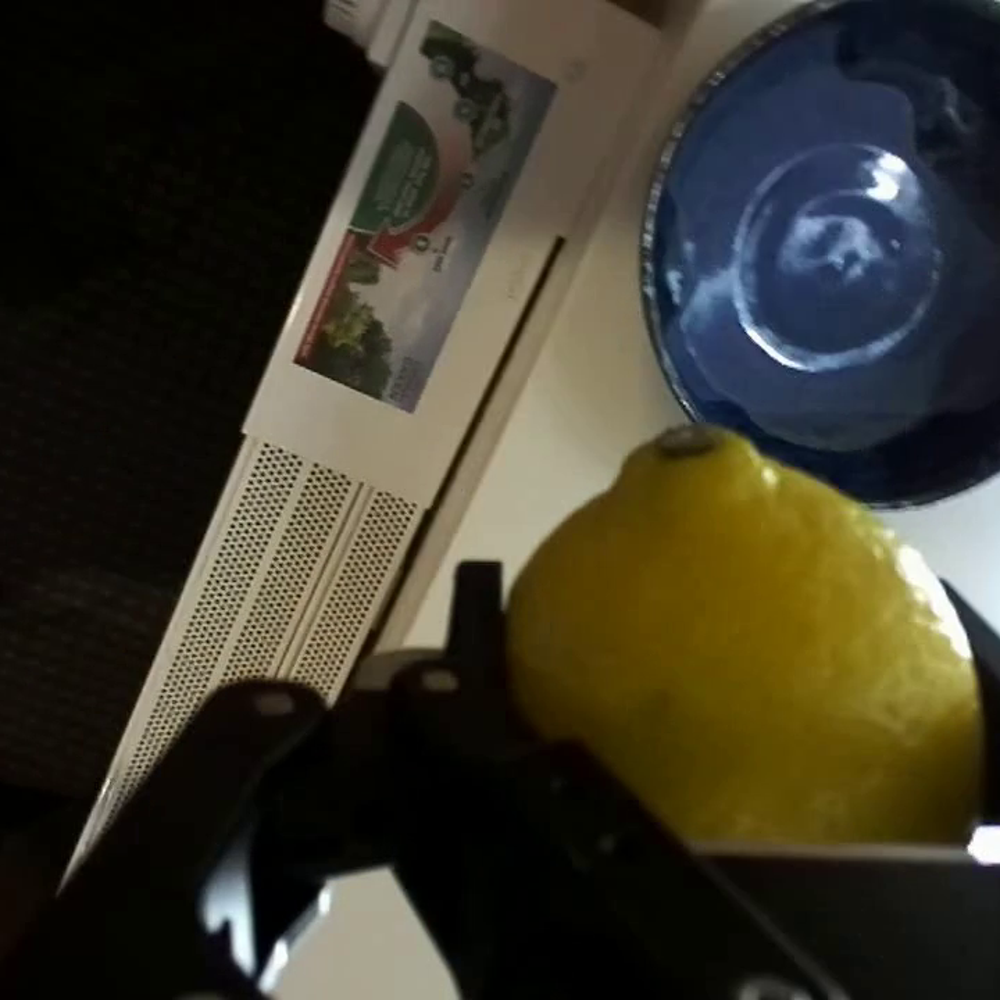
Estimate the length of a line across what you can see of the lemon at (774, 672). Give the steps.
Actual size: about 6.4 cm
Opposite edges: (566, 521), (974, 819)
Size in the image = sqrt((974 - 566)^2 + (819 - 521)^2) = 505 px
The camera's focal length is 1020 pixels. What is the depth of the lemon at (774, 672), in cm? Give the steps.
Depth = focal length * actual size / size in the image = 1020 * 6.4 / 505 = 12.9 cm
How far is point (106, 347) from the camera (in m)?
1.19
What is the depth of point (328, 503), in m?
0.63
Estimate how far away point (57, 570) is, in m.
1.28
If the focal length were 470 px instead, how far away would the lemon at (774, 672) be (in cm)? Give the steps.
Depth = focal length * actual size / size in the image = 470 * 6.4 / 505 = 6.0 cm
